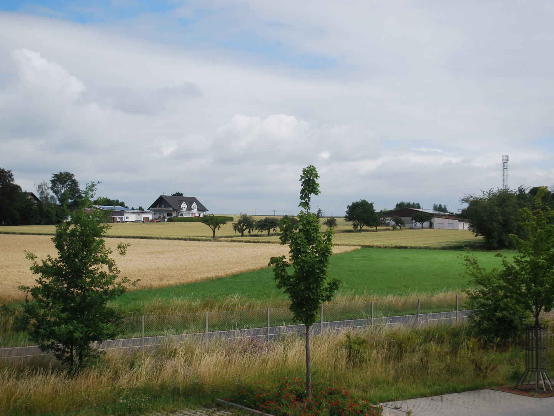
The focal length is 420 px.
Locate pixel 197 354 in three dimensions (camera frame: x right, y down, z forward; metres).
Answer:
(-2.21, 4.07, 11.78)

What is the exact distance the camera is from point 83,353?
10.6 m

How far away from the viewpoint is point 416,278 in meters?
35.1

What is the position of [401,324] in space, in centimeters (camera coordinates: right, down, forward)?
(492, 459, 1670)

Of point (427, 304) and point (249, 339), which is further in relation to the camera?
point (427, 304)

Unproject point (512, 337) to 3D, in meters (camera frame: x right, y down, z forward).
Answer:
(8.60, 4.72, 15.40)

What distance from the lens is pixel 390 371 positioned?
1121cm

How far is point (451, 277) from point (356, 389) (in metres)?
29.0

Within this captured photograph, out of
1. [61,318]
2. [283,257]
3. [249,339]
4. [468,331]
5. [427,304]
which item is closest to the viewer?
[283,257]

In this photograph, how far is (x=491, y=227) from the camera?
63.2m

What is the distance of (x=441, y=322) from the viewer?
57.9 ft

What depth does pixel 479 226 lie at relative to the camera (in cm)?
6518

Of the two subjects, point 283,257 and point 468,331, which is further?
point 468,331

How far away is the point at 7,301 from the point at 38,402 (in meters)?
12.8

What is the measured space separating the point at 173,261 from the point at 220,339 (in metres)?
31.2

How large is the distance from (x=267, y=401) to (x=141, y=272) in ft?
93.8

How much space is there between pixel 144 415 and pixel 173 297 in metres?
16.0

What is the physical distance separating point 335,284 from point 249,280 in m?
24.7

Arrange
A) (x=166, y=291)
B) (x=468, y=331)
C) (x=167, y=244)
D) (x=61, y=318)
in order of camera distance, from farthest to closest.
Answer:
(x=167, y=244), (x=166, y=291), (x=468, y=331), (x=61, y=318)

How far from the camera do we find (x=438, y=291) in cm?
2795

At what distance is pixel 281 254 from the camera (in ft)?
168

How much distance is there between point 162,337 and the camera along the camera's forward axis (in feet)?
46.9

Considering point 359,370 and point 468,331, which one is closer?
point 359,370
